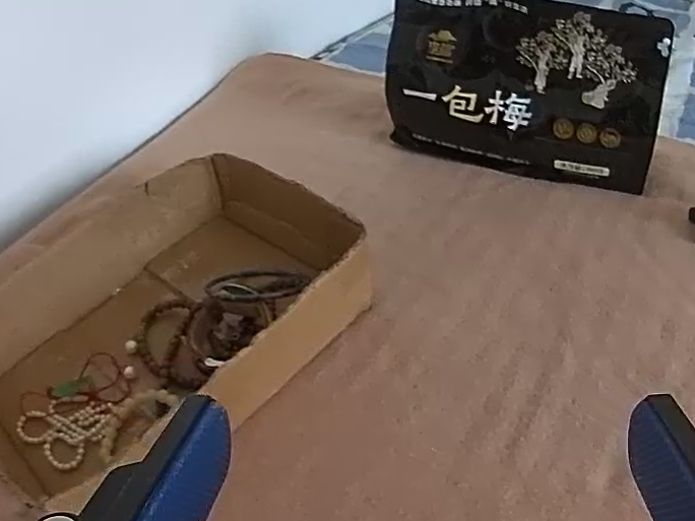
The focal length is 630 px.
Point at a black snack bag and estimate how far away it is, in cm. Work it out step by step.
Pixel: (506, 80)
Opposite edges: (387, 60), (661, 106)
Apparent size = √((661 − 387)² + (106 − 60)²) = 278 px
True size ≈ 23.0 cm
Depth = focal length × true size ÷ apparent size = 630 × 23.0 ÷ 278 = 52.1 cm
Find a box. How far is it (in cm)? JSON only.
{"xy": [207, 217], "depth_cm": 46.6}
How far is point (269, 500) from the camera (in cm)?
29.9
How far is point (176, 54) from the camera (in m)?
0.598
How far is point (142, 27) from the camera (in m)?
0.548
